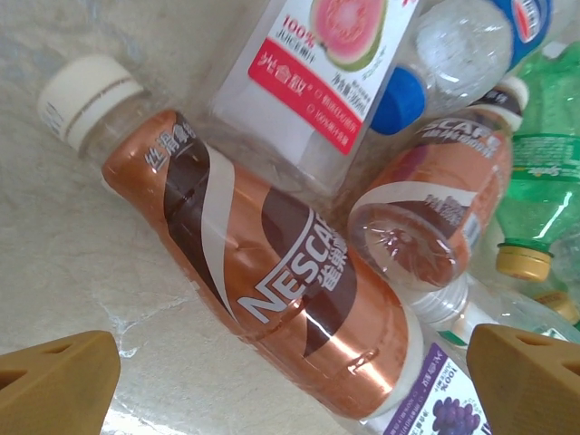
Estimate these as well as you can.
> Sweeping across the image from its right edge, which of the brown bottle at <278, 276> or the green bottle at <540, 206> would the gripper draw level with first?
the green bottle
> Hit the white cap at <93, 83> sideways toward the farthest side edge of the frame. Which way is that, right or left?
right
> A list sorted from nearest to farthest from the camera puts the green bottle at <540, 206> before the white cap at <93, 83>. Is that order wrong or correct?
wrong
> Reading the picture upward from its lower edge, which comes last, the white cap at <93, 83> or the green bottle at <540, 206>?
the white cap
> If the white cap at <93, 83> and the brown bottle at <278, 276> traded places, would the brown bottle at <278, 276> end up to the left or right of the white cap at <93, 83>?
left
